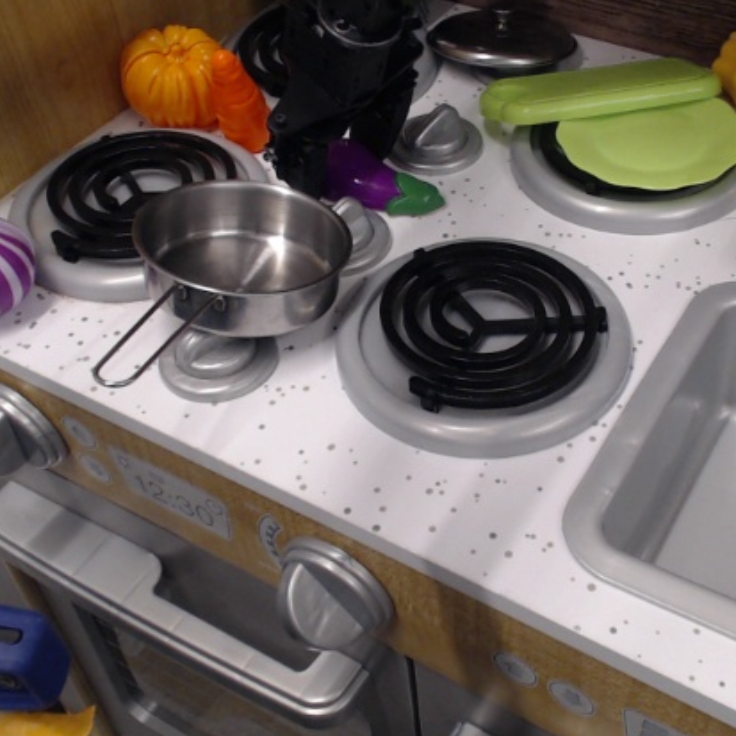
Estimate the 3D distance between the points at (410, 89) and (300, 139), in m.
0.071
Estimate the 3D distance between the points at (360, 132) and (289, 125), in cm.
9.1
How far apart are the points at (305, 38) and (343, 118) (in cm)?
4.7
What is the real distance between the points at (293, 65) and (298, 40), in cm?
1.6
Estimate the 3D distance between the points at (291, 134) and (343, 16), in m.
0.065
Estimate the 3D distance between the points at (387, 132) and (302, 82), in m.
0.067
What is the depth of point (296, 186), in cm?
57.3
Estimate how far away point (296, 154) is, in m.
0.536
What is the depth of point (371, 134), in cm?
59.7
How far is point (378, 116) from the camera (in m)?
0.584
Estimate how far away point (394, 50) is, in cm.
55.7
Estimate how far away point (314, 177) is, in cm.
55.1
